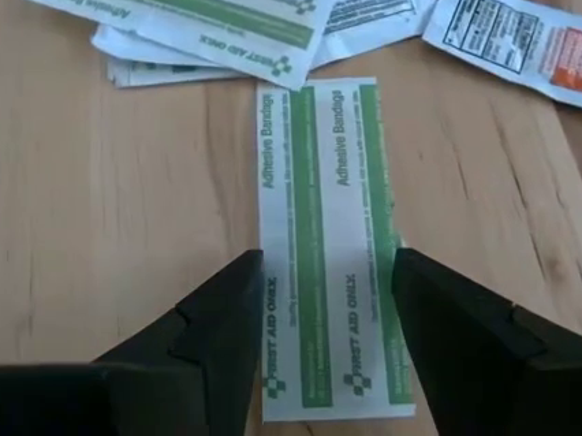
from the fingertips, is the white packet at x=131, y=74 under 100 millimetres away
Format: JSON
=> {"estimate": true}
